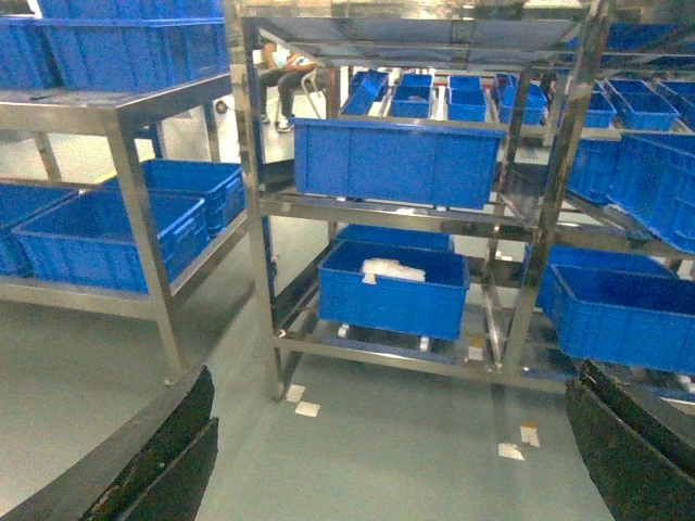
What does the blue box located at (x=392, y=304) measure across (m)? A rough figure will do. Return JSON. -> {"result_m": 0.4}
